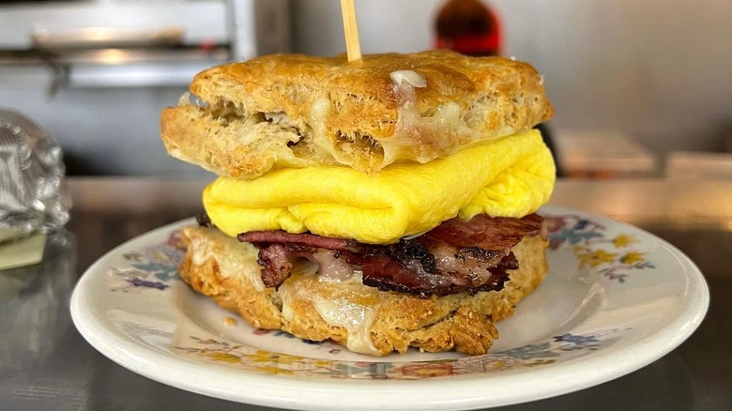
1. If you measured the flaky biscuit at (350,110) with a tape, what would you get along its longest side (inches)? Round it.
4 inches
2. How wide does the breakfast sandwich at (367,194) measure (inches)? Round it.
4 inches
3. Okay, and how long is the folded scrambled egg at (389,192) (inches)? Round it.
4 inches
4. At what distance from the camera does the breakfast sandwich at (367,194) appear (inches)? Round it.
11 inches
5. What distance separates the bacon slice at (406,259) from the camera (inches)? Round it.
12 inches
